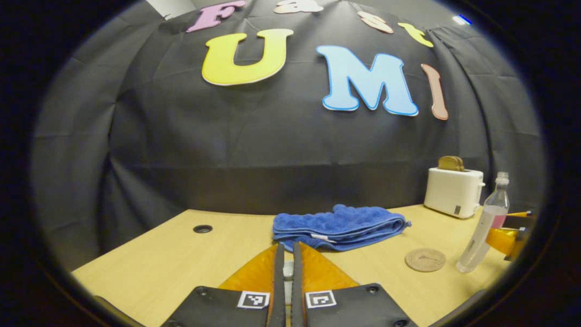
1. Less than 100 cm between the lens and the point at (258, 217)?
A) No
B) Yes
B
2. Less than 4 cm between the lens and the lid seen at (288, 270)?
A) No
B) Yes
A
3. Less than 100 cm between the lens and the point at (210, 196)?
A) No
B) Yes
B
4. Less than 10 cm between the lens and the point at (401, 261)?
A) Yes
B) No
B
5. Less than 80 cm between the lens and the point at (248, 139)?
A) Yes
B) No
A
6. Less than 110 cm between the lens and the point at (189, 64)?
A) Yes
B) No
A
